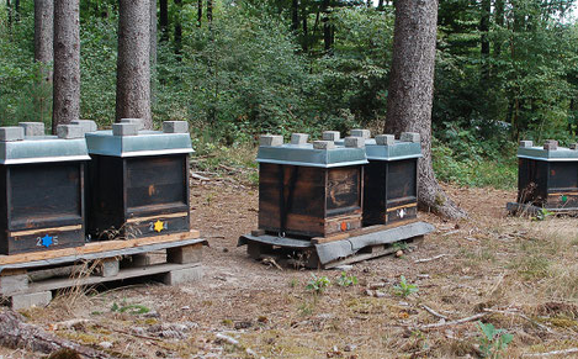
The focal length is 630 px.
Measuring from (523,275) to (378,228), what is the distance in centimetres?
167

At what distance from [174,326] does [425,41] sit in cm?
586

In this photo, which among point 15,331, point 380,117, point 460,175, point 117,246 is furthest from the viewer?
point 380,117

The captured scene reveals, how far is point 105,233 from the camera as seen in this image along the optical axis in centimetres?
583

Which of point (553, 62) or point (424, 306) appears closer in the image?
point (424, 306)

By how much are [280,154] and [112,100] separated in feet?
29.6

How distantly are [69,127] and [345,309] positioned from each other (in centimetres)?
266

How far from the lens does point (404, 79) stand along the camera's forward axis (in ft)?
29.2

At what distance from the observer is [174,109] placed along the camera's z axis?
1538cm

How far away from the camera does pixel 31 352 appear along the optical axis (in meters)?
3.76

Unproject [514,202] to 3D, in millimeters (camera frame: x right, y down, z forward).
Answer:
(3555, 371, 9799)

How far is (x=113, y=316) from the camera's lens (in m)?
4.93

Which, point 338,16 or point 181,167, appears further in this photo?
point 338,16

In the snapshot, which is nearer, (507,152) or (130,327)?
(130,327)

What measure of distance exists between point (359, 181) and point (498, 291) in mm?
1969

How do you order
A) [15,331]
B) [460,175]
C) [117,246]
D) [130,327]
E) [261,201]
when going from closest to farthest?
[15,331] < [130,327] < [117,246] < [261,201] < [460,175]

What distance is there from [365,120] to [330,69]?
1.73 m

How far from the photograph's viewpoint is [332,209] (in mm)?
6539

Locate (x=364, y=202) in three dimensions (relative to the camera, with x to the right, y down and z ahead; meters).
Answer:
(0.87, 0.27, 7.31)

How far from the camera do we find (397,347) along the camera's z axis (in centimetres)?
428

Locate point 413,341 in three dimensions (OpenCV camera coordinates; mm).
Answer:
(848, 1098, 4297)

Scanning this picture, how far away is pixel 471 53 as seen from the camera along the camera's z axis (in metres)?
21.0

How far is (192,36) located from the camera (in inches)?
770
